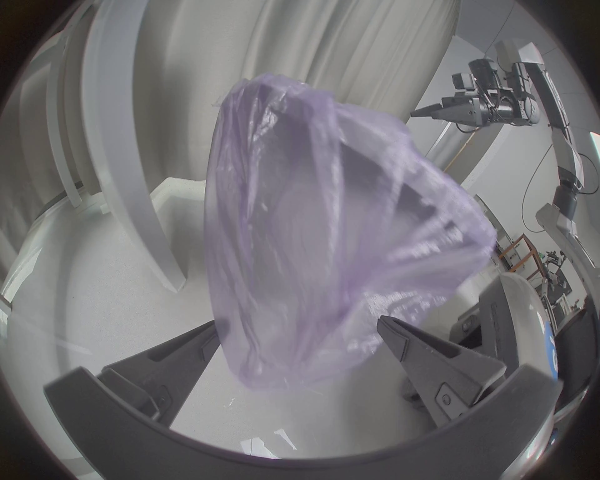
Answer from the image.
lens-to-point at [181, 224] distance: 27.1 centimeters.
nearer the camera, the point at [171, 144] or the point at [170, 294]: The point at [170, 294].
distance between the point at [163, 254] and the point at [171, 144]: 24.6 centimeters.
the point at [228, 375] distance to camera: 15.4 centimeters.
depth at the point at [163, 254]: 15.3 centimeters.
